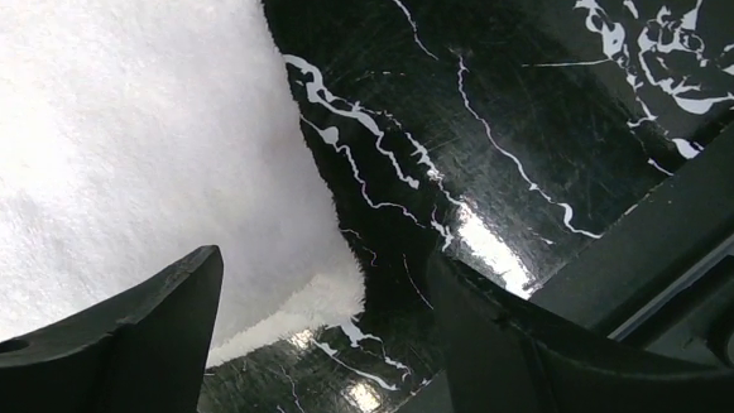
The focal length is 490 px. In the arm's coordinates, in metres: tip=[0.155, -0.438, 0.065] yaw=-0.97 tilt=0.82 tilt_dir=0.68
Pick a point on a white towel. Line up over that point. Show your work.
White towel: pixel (111, 115)
Going straight down, the gripper lands at: (335, 247)
Offset right in the image ≈ -0.085 m
Offset up in the image ≈ 0.050 m
Image right, in the arm's axes = (cos(yaw), sin(yaw)) = (cos(-0.97), sin(-0.97)) = (0.565, -0.825)
Image up, in the arm's axes = (-sin(yaw), cos(yaw)) = (0.825, 0.565)
Move = offset right × image right + offset up × image up = -0.085 × (0.565, -0.825) + 0.050 × (0.825, 0.565) = (-0.007, 0.098) m
Target = tip + move = (0.155, -0.438) + (-0.007, 0.098) = (0.148, -0.340) m
Length of the move = √((-0.007)² + 0.098²) = 0.098 m
Lined up already (within 0.02 m)? 0.098 ≥ 0.02, so no
